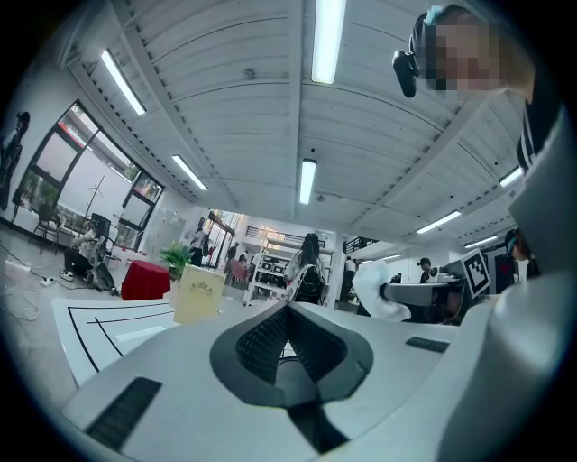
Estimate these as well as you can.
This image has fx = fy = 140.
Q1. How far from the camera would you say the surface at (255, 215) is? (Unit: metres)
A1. 4.28 m

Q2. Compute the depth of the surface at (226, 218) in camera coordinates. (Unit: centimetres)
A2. 458 cm

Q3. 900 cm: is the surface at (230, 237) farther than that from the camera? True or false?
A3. False

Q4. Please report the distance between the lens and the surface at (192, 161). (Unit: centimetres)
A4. 271 cm

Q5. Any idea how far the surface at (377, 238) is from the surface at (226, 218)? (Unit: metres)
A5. 5.27 m

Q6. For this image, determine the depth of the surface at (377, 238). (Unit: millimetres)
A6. 4141 mm

